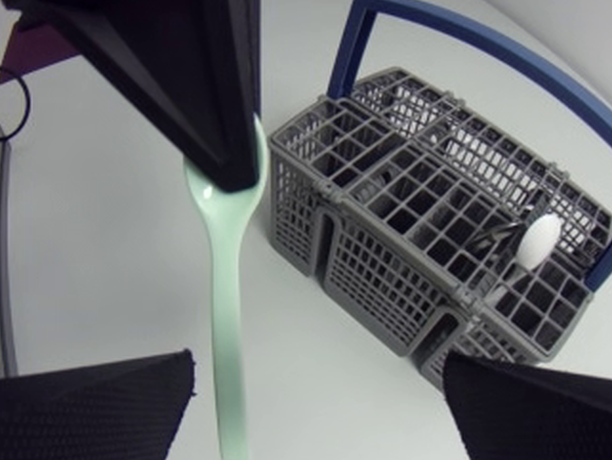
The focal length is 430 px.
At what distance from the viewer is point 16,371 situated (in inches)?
10.95

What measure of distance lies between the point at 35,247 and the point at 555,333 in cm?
42.0

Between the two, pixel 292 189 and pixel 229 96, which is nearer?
pixel 229 96

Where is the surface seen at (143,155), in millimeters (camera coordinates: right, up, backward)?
(-168, 78, -424)

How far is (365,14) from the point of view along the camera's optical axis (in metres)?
0.239

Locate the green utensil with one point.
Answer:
(231,312)

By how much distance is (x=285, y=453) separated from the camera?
270 millimetres

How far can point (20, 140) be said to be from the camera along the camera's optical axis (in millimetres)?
434

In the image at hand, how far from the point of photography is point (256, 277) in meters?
0.351

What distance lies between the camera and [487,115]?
20.19 inches

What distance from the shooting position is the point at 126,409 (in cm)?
6.9

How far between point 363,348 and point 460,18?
0.239 metres

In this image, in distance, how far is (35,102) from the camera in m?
0.477

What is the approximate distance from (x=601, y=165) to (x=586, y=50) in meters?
0.281

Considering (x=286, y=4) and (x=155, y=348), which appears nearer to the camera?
(x=155, y=348)

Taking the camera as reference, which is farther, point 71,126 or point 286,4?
point 286,4

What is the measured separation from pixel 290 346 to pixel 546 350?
18.4cm

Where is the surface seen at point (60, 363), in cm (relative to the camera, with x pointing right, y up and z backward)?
(-19.5, -10.2, -29.0)

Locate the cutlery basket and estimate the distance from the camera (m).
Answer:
[437,216], 0.254 m
